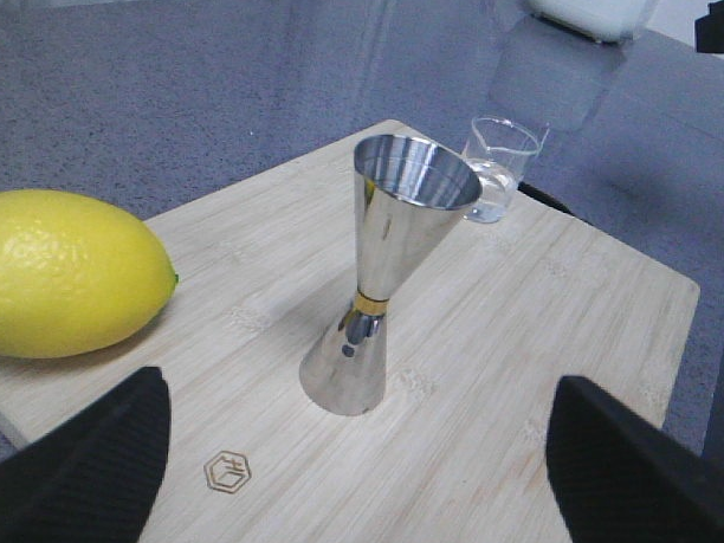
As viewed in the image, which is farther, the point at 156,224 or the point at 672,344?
the point at 672,344

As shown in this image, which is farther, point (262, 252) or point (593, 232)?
point (593, 232)

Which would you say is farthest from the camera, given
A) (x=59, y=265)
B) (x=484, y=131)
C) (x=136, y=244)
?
(x=484, y=131)

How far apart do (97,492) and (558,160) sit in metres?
0.569

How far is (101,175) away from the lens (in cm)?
37.4

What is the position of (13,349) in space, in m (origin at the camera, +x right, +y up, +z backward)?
(-0.125, -0.028, -0.213)

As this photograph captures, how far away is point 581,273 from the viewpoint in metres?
0.398

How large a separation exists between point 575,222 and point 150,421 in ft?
1.333

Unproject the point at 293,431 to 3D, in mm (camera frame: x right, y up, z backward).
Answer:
(-28, -66, -247)

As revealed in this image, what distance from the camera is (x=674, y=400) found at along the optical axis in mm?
353

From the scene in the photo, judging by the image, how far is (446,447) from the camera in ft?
0.853

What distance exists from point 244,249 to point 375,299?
0.120 metres

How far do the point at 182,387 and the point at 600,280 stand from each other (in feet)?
0.929

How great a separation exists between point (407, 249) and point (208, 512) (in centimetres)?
11.7

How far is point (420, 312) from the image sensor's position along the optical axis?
1.062ft

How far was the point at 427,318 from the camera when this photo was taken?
12.67 inches

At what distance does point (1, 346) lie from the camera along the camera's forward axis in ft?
0.689

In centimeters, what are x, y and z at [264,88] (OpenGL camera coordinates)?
(-9.0, 16.9, -53.3)

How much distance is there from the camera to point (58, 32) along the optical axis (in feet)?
1.660

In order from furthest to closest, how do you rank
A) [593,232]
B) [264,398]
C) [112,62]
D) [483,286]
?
[112,62] > [593,232] > [483,286] > [264,398]

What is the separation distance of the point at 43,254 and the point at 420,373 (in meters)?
0.173

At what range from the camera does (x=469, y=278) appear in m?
0.360

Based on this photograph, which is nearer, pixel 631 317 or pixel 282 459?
pixel 282 459
